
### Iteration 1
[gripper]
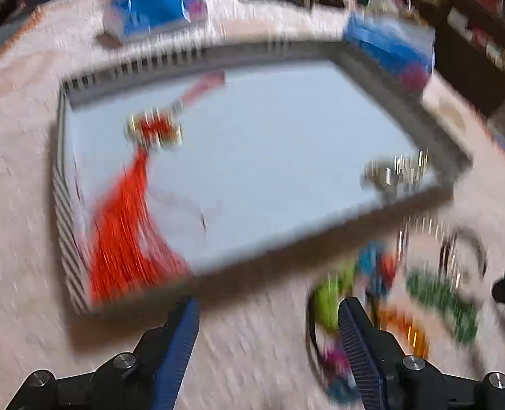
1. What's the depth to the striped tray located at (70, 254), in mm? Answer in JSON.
{"value_mm": 151}

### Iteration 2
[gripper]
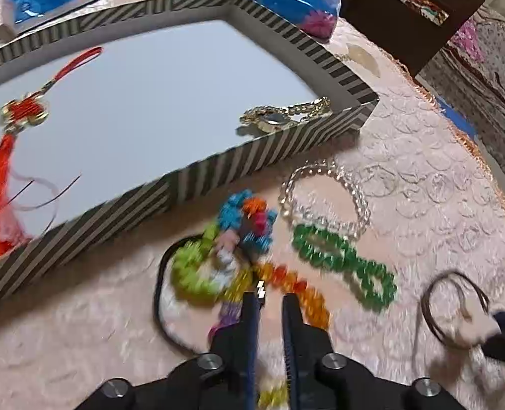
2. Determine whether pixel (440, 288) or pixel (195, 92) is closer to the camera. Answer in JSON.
{"value": "pixel (440, 288)"}
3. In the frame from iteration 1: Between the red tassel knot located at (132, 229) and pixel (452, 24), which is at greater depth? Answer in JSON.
{"value": "pixel (452, 24)"}
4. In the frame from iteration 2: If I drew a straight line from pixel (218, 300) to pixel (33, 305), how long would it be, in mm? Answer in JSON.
{"value_mm": 104}

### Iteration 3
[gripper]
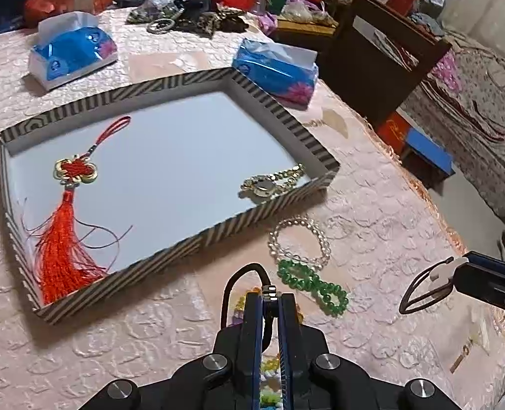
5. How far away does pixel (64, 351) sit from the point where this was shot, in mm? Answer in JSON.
{"value_mm": 185}
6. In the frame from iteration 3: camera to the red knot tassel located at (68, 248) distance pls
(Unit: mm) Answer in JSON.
{"value_mm": 234}
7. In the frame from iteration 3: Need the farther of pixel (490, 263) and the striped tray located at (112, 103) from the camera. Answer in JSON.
{"value": "striped tray located at (112, 103)"}
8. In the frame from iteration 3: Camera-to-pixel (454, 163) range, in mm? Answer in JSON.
{"value_mm": 2119}
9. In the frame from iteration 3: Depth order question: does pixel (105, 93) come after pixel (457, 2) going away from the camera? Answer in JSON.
{"value": false}
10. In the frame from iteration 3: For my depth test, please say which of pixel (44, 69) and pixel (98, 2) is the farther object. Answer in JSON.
{"value": "pixel (98, 2)"}
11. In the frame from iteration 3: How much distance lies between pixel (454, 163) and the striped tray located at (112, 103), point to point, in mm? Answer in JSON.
{"value_mm": 2567}
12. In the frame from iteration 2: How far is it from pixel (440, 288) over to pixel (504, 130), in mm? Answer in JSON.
{"value_mm": 2350}
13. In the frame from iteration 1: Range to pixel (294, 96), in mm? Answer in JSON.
{"value_mm": 299}
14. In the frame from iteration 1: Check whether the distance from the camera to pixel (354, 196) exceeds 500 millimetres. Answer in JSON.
{"value": false}
